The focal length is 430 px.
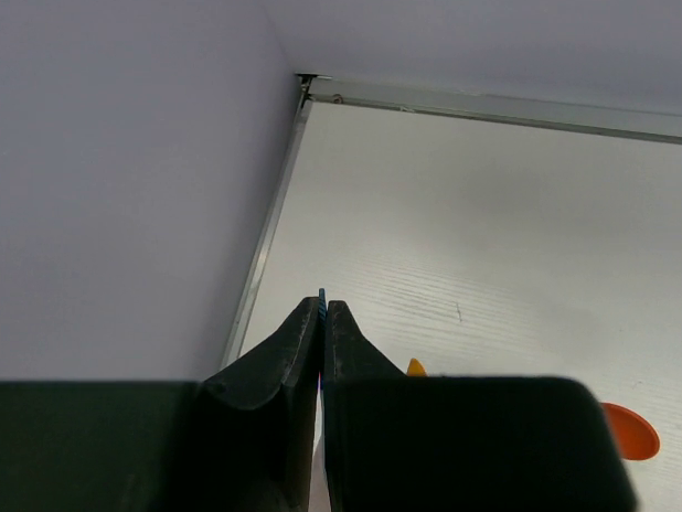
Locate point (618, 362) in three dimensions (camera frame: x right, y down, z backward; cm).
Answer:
(22.6, 8.7, -34.7)

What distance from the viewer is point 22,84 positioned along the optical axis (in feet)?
0.707

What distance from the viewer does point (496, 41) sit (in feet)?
1.216

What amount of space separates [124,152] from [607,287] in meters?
0.390

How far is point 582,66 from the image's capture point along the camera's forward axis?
373 millimetres

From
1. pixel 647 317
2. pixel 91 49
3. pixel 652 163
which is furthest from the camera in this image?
pixel 652 163

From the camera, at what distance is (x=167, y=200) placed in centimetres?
33.6

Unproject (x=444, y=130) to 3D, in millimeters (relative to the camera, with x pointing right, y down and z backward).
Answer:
(103, -125, -432)

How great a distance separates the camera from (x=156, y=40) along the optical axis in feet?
0.961

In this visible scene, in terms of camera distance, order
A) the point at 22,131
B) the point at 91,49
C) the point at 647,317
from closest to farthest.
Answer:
the point at 22,131 → the point at 91,49 → the point at 647,317

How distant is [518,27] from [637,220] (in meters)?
0.193

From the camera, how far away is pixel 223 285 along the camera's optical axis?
1.440 ft

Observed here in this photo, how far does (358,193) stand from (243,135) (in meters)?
0.126

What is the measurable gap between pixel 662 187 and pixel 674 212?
2.5 centimetres

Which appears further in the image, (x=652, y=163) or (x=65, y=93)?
(x=652, y=163)

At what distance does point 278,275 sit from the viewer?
0.432m

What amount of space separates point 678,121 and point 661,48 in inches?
3.37

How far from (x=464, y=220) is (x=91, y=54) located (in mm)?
315

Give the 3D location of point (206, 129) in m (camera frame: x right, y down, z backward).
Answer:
(-0.114, -0.107, -0.365)

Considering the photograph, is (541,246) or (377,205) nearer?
(541,246)

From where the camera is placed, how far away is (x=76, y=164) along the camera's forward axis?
9.98 inches

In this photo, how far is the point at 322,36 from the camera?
426 mm
